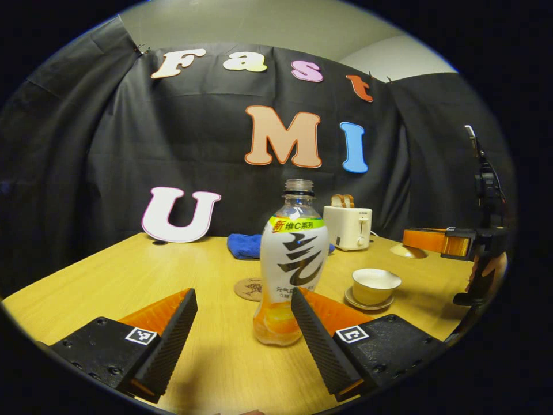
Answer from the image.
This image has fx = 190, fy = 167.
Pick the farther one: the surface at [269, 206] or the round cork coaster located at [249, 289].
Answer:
the surface at [269, 206]
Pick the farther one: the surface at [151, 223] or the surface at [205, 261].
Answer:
the surface at [151, 223]
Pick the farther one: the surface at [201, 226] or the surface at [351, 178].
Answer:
the surface at [351, 178]
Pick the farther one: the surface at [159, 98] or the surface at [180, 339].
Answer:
the surface at [159, 98]
